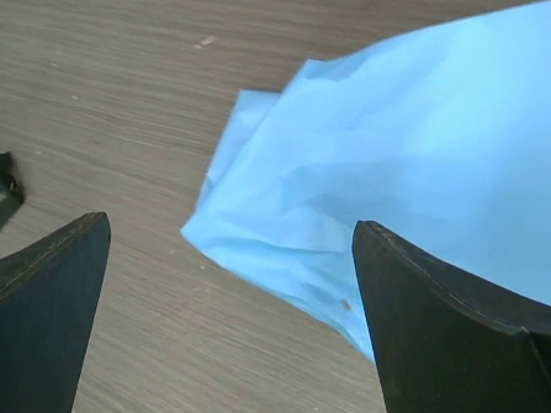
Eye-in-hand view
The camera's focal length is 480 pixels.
Along the camera's viewing axis, point (481, 231) is twenty-nine centimetres out.
The distance between the lens and point (19, 157) is fifty-one centimetres.
As far as I can tell, point (369, 243) is fourteen centimetres from the camera.
The segment joining point (369, 243) and point (26, 51) has a length of fifty-four centimetres.
